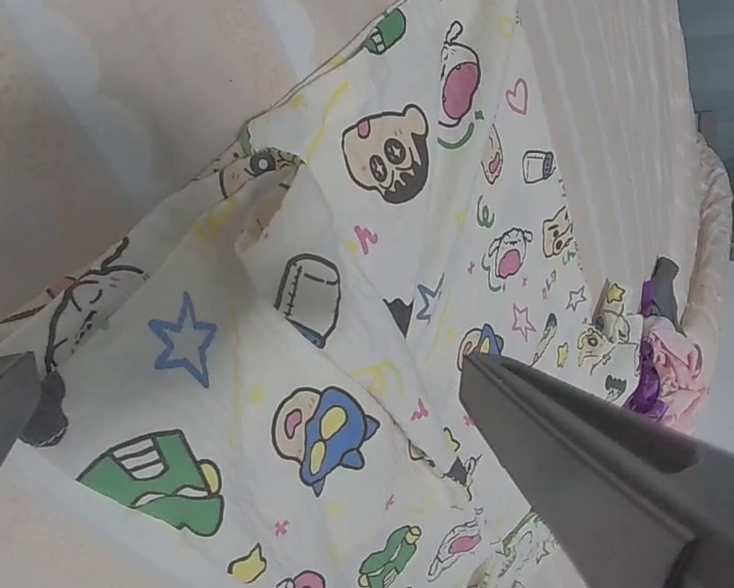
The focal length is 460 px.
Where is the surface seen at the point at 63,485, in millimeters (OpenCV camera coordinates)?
(-82, 62, 119)

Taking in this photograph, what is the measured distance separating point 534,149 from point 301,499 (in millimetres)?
250

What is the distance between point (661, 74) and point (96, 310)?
3.020 ft

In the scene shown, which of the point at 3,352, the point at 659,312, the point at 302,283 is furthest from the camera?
the point at 659,312

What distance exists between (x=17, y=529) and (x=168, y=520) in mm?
48

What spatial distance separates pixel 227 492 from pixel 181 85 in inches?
5.30

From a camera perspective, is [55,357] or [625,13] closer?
[55,357]

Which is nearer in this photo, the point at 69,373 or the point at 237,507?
the point at 69,373

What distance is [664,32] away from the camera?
0.75 metres

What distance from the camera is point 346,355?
163 millimetres

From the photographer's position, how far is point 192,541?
156 mm

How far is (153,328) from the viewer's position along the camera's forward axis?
0.397ft

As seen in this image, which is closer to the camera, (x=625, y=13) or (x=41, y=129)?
(x=41, y=129)

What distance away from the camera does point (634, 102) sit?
0.55 metres

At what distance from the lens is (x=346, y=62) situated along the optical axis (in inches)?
6.49

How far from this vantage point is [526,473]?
89mm

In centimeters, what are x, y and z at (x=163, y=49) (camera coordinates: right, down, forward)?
(-5.9, -7.0, 11.4)

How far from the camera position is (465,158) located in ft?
0.73

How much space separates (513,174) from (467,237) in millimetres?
66

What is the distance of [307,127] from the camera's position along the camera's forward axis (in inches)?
6.09

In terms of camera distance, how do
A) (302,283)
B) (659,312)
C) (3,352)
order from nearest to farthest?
1. (3,352)
2. (302,283)
3. (659,312)

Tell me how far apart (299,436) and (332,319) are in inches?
2.08

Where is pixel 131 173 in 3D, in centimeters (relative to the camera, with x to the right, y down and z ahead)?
(-6.6, -3.2, 11.8)
